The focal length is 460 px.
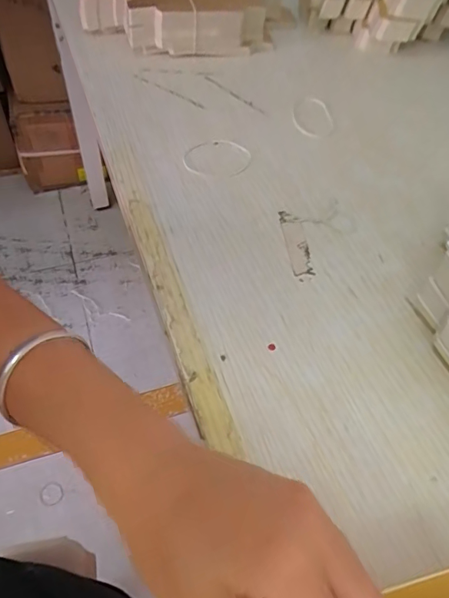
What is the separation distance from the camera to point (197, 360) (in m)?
0.282

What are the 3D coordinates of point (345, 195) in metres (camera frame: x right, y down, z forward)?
(0.100, -0.086, 0.382)

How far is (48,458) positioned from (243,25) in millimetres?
855

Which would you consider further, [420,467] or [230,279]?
[230,279]

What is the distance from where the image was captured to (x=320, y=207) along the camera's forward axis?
1.231ft

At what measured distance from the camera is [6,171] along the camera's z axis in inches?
58.07

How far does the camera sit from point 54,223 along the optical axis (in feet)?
4.562

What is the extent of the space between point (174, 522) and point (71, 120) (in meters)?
1.324

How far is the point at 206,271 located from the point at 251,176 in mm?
121

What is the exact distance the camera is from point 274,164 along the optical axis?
0.412 m

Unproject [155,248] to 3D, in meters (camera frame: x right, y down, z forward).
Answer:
(-0.050, -0.036, 0.334)

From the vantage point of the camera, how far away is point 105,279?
1258 mm

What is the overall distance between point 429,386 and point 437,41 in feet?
1.691

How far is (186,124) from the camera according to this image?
43.2cm

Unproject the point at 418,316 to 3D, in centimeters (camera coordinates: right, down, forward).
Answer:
(13.2, 1.2, 31.4)

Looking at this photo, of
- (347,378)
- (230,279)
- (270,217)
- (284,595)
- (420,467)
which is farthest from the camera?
(270,217)

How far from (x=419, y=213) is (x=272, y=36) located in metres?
0.319

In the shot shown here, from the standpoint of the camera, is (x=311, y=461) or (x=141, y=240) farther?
(x=141, y=240)

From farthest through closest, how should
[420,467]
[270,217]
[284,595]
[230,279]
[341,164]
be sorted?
[341,164] > [270,217] > [230,279] > [420,467] > [284,595]

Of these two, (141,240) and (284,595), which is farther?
(141,240)

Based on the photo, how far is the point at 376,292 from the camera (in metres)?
0.322

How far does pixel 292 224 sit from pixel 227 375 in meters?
0.146

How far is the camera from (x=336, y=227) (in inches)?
14.42
